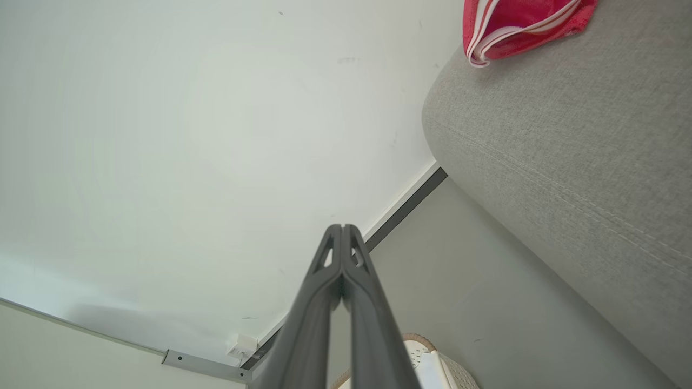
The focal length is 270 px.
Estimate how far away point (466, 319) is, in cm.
53.9
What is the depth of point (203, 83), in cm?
58.4
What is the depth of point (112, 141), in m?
0.620
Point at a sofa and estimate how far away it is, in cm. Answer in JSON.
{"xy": [584, 162], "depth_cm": 18.3}
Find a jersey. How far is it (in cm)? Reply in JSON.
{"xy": [519, 24], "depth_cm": 22.7}
